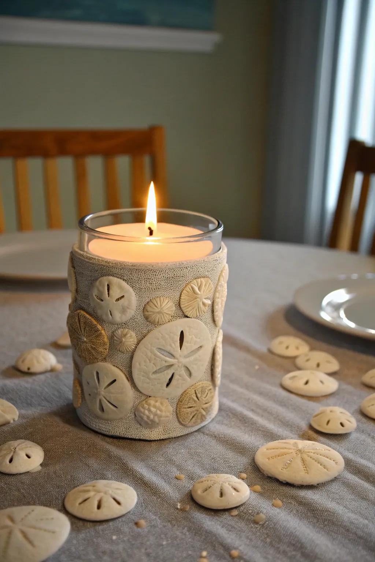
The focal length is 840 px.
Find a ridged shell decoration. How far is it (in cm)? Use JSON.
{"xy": [196, 297], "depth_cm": 48.2}
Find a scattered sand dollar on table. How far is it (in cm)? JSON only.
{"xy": [299, 461], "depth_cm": 46.5}
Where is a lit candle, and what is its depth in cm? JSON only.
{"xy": [151, 240], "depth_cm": 46.6}
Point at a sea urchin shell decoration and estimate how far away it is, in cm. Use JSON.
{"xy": [87, 336], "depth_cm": 48.7}
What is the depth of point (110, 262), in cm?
47.2
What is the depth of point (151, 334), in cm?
47.7
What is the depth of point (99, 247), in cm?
48.7
